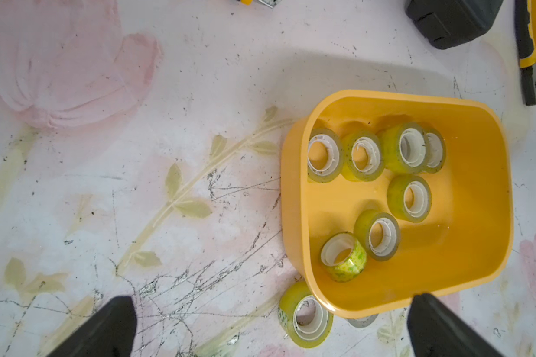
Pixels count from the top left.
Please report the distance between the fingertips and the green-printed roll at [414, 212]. 262 mm.
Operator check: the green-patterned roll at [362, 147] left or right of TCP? Right.
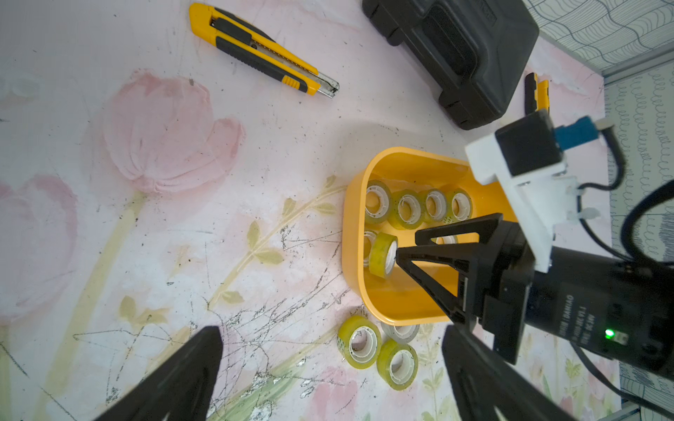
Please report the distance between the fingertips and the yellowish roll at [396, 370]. 238 mm.
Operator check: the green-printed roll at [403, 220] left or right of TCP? Right.
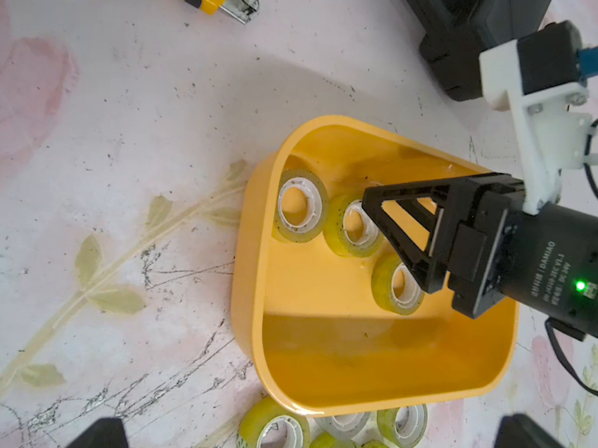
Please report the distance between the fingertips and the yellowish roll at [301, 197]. 199 mm.
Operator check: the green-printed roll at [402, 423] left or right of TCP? Right.
